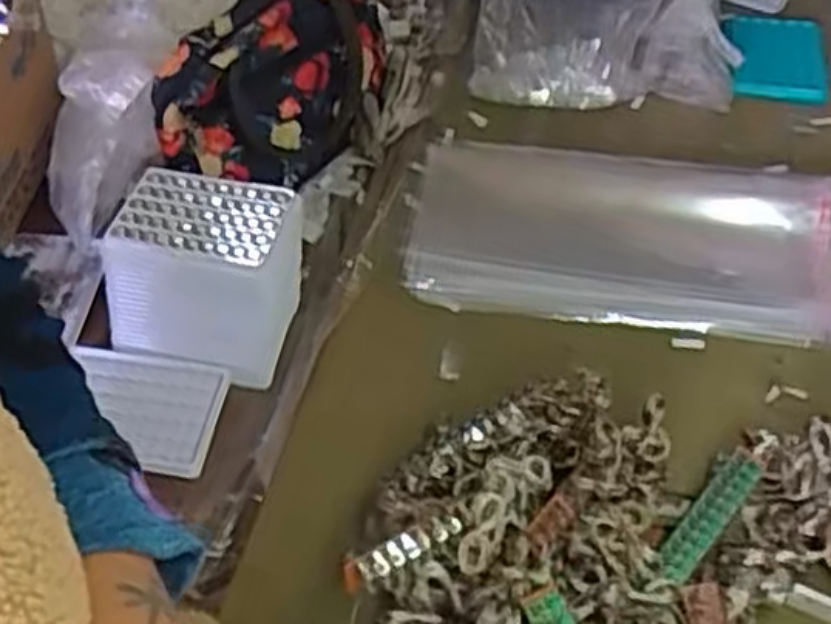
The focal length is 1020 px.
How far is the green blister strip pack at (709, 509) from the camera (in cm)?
63.2
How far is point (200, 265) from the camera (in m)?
0.722
